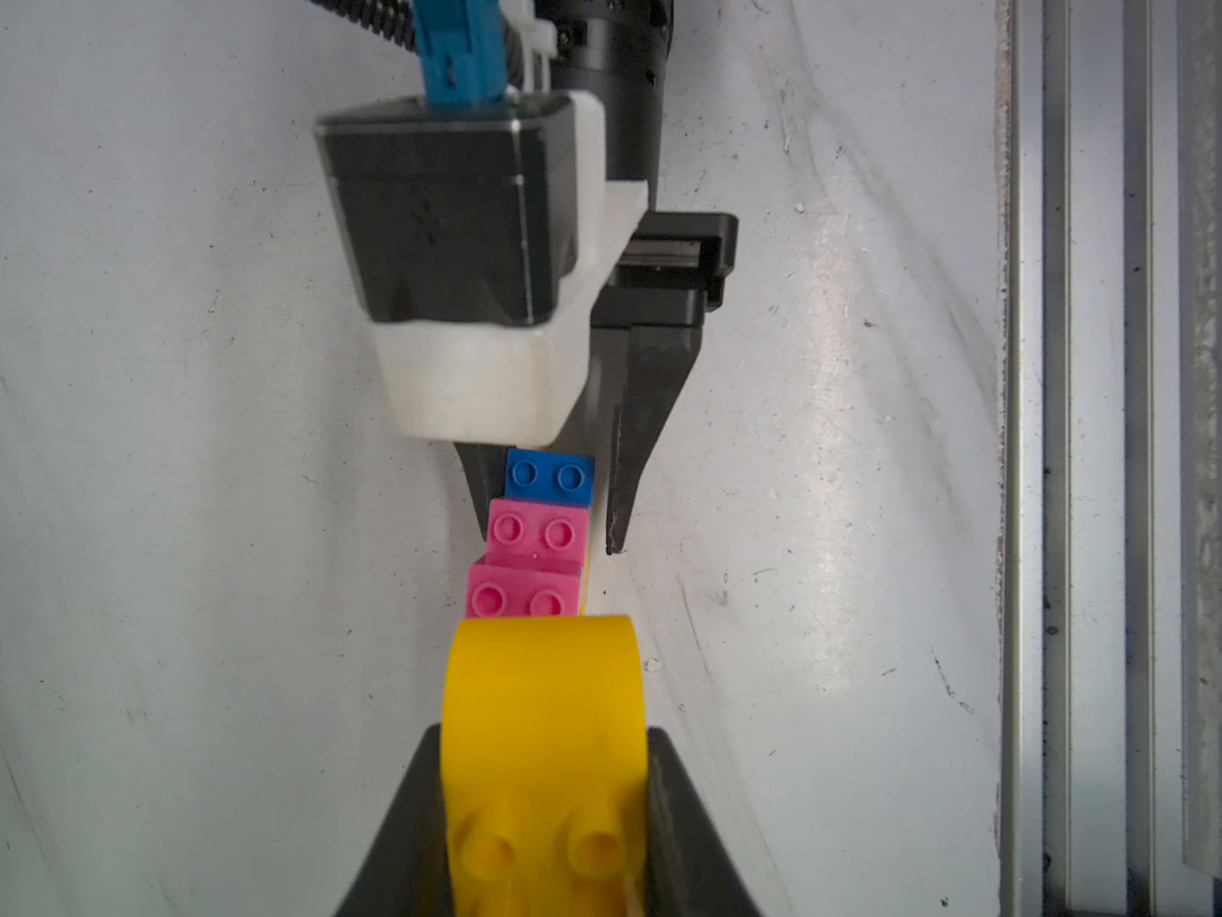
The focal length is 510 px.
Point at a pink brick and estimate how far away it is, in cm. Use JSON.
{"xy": [515, 587], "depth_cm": 15.1}
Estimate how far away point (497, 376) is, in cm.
8.0
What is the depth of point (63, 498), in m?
0.237
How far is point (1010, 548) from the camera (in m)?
0.202
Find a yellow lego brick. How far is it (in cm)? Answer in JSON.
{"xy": [545, 689], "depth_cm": 8.2}
